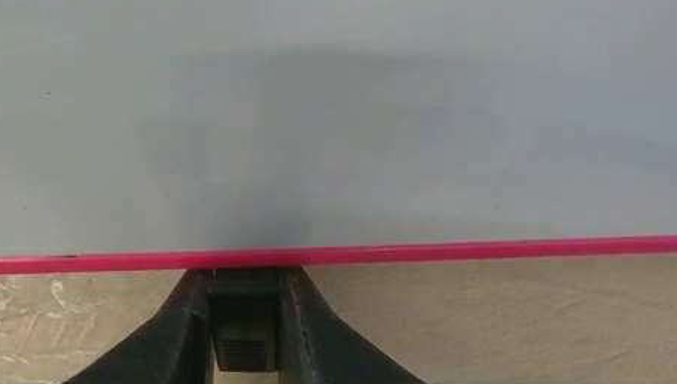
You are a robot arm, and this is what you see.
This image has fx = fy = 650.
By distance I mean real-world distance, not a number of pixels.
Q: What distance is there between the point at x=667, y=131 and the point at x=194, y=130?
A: 11.3 cm
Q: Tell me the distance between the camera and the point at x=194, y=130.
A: 15.1 cm
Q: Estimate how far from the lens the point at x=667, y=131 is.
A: 16.5 cm
